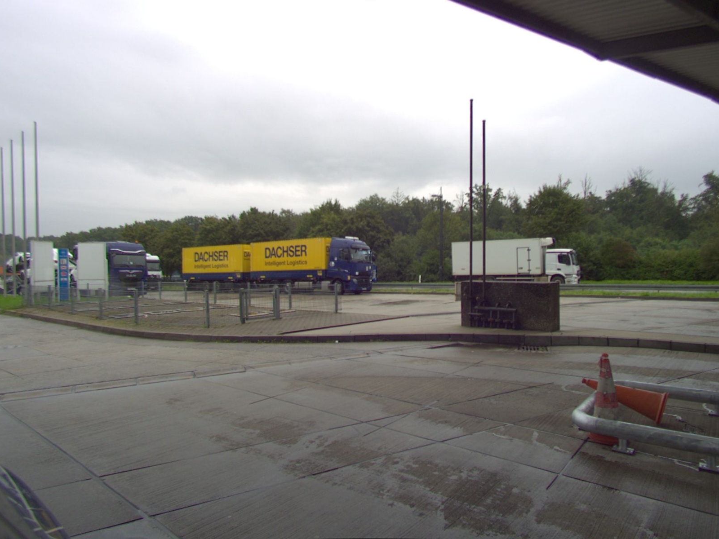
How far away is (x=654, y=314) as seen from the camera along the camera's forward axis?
1483 centimetres

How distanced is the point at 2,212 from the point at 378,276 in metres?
33.0

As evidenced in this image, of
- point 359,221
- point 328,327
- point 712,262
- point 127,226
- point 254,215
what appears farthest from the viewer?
point 127,226

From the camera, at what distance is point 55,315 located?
1640 cm

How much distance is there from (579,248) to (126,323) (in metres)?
38.1

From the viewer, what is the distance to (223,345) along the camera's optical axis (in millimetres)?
9725

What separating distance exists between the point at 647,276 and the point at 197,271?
129ft

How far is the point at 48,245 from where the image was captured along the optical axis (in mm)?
22183

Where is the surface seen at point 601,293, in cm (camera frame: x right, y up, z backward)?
(1361, -129, -2476)

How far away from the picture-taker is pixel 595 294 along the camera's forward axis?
24.2 meters

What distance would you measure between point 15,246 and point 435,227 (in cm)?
3521

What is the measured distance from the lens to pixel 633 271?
39.6 m

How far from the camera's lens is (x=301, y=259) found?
3295cm

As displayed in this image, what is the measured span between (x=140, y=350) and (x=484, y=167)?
837 centimetres

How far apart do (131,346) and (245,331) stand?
2.42m

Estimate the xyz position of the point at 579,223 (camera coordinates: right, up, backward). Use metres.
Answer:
(20.62, 4.19, -41.36)

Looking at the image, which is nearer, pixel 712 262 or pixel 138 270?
pixel 138 270

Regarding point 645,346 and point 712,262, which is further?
point 712,262

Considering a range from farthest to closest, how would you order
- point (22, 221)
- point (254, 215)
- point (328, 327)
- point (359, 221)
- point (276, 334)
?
point (254, 215) > point (359, 221) > point (22, 221) > point (328, 327) > point (276, 334)

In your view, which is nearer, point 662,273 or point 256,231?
point 662,273

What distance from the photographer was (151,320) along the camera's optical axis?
13.6m

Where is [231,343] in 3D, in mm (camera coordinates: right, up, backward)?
(-2748, -1553, -9723)

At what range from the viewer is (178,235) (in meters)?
69.2
